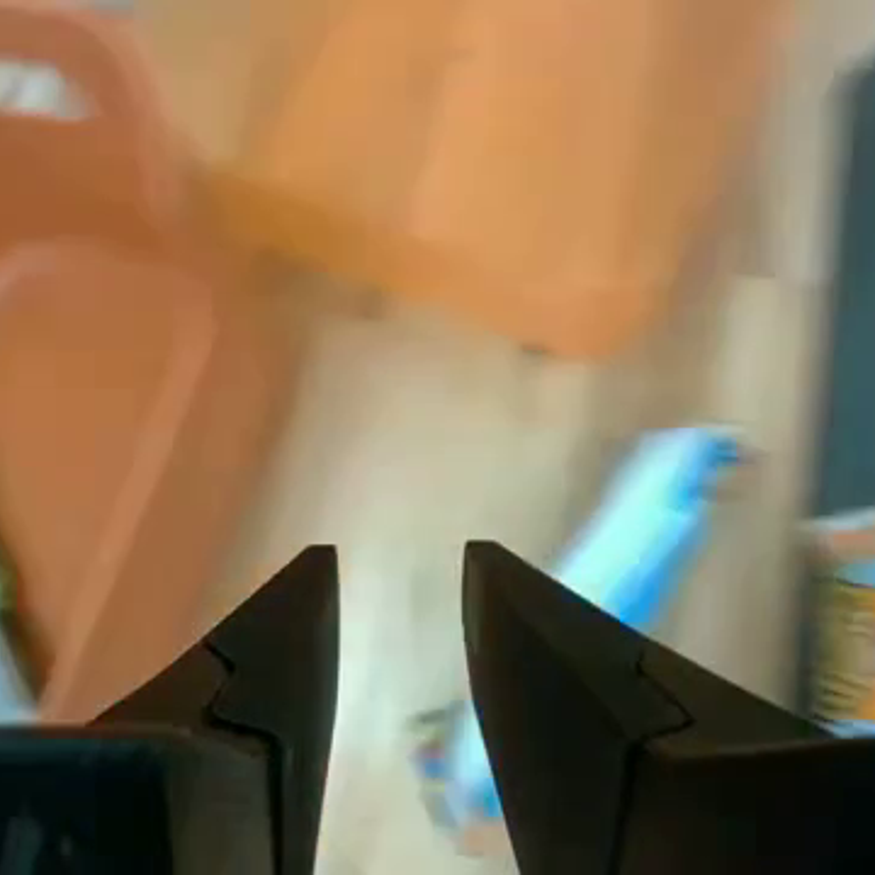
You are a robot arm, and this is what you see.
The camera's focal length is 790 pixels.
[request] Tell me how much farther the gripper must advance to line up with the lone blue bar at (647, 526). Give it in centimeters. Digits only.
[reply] 8.2
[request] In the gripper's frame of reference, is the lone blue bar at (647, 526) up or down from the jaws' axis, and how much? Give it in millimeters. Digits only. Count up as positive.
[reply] -31
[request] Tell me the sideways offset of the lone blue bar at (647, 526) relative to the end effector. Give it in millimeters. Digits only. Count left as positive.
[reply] -68
